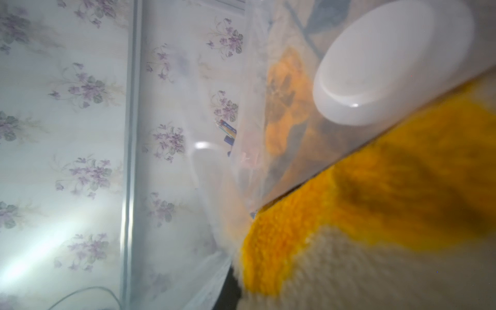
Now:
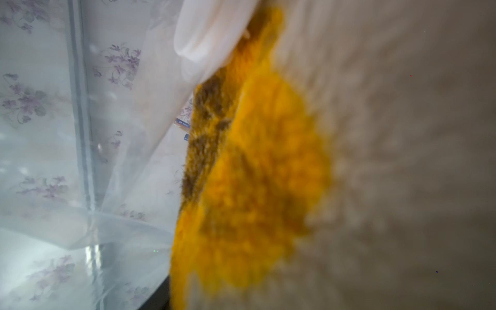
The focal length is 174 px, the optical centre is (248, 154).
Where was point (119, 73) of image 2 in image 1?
[168, 70]
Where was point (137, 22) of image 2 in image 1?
[189, 23]
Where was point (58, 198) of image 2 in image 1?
[103, 178]
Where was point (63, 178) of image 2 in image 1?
[108, 162]
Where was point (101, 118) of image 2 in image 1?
[147, 110]
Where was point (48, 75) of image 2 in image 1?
[108, 66]
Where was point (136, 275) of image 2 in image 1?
[160, 262]
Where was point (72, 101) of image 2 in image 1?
[125, 92]
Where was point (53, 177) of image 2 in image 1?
[101, 160]
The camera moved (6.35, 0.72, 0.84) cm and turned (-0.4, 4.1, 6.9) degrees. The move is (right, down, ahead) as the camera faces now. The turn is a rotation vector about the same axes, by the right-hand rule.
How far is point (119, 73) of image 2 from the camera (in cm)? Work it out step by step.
Match in image 1: (168, 70)
Lens distortion: small, but non-square pixels can throw off triangulation
Depth ≈ 50.7 cm
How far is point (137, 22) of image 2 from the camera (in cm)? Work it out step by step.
Match in image 1: (189, 23)
Lens distortion: small, but non-square pixels can throw off triangulation
Depth ≈ 51.6 cm
